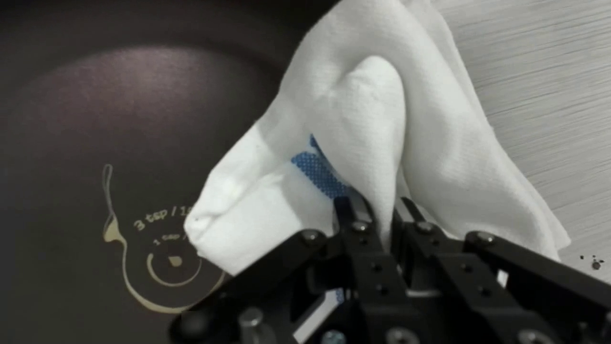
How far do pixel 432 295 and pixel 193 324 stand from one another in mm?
65

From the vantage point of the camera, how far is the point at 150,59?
0.631ft

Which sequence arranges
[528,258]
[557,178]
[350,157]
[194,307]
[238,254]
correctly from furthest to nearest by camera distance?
[557,178]
[238,254]
[350,157]
[528,258]
[194,307]

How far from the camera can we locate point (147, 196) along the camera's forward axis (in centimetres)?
20.4

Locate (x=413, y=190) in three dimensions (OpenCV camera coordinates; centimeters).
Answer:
(5.2, 0.9, 17.2)

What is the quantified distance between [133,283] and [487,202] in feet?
0.652

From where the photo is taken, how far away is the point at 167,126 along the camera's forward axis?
20.1cm

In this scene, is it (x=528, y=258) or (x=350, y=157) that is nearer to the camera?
(x=528, y=258)

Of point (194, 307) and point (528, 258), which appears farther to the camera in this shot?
point (528, 258)

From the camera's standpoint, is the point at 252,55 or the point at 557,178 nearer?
the point at 252,55

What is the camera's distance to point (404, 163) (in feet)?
0.551

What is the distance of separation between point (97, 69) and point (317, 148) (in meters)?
0.127

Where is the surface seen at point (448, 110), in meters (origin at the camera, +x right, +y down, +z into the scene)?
(0.061, -0.027, 0.150)

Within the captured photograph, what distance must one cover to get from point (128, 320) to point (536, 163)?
0.282 metres

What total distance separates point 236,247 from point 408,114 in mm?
101

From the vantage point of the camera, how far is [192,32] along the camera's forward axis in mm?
189

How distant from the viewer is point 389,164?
14.6cm

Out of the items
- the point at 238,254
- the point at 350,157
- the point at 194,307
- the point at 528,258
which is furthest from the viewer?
the point at 238,254

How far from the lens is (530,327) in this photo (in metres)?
0.076

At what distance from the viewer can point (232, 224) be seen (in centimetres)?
16.9

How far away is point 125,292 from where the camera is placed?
0.208 m

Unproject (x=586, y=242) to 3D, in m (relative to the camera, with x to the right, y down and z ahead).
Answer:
(0.206, 0.051, 0.257)

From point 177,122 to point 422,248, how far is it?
15.2cm
